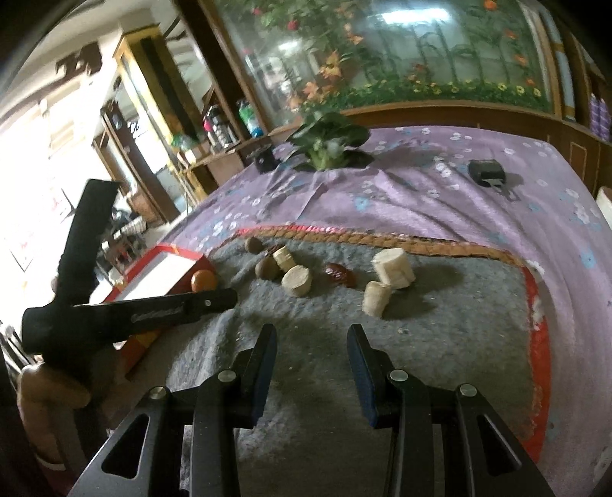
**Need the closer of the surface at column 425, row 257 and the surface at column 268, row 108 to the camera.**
The surface at column 425, row 257.

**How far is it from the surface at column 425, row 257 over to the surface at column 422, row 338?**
78 mm.

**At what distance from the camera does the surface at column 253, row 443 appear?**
132 mm.

